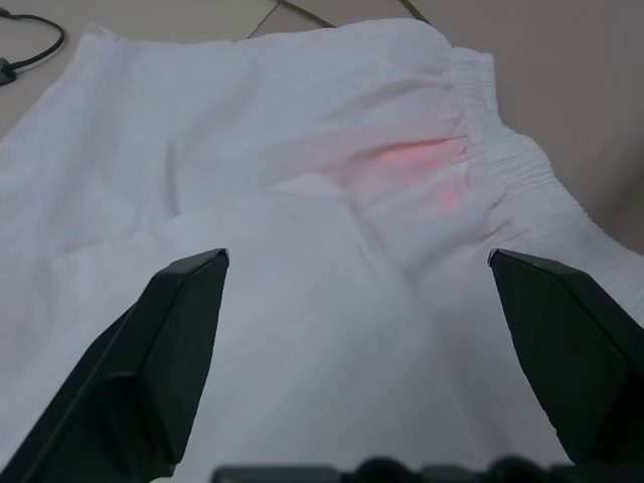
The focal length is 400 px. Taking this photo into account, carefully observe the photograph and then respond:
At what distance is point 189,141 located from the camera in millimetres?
255

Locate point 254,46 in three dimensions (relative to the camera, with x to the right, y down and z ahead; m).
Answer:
(-0.061, -0.169, 0.341)

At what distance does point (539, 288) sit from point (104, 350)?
8.2 centimetres

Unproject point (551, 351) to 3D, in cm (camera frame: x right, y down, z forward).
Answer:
(4.5, 2.2, 7.8)

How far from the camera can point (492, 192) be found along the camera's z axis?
199 mm

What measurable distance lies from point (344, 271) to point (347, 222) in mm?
31

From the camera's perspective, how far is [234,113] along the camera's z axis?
0.27 m

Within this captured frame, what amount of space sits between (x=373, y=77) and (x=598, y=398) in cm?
25.7

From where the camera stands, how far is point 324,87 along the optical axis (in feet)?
0.93

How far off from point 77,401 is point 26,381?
0.15 m

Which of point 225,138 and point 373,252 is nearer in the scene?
point 373,252

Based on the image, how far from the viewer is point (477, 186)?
0.20 meters

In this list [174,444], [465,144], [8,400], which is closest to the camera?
[174,444]

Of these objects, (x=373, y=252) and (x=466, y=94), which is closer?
(x=373, y=252)

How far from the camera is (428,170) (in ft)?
0.73

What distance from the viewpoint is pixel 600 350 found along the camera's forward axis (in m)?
0.06

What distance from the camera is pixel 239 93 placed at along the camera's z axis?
286 millimetres

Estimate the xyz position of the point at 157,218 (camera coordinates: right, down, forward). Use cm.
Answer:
(-9.2, -1.3, 21.7)

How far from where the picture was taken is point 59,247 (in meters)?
0.21

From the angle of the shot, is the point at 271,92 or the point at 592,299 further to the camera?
the point at 271,92

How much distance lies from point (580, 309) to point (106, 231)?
0.726 ft

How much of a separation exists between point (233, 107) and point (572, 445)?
267 millimetres

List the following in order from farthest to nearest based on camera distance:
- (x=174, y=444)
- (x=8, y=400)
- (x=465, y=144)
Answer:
(x=465, y=144) > (x=8, y=400) > (x=174, y=444)
